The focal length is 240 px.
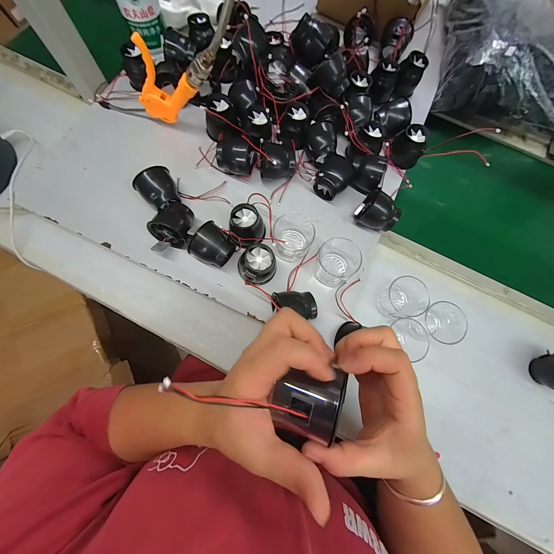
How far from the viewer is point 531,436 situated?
1.147 ft

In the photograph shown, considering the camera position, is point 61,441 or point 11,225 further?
point 11,225

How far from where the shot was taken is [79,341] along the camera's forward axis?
0.549 metres

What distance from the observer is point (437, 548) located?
0.233 m

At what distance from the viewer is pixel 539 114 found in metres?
0.449

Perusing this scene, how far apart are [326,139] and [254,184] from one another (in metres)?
0.135

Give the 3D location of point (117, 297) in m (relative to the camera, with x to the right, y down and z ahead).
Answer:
(-0.252, 0.033, 0.375)

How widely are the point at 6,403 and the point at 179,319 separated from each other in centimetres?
49.9

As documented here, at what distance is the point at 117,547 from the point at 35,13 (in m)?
0.615

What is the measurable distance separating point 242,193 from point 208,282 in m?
0.158

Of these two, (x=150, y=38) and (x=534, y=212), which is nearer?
(x=150, y=38)

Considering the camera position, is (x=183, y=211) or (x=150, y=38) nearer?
(x=183, y=211)

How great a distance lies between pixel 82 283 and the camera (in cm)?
37.8

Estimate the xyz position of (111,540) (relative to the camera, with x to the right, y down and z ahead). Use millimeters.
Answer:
(-119, 190, 171)

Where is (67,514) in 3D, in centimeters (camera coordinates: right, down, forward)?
(-16.1, 18.2, 18.2)

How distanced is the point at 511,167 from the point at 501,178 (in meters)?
0.041

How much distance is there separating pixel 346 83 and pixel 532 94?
0.352 meters

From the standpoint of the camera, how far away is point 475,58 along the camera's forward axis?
42.5 cm

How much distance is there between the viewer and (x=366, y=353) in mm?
179

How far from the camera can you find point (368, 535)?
219mm

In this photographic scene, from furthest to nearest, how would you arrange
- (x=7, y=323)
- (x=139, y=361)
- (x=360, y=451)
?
(x=139, y=361) > (x=7, y=323) > (x=360, y=451)

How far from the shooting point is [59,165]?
16.05 inches

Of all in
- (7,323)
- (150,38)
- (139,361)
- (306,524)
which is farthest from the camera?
(139,361)
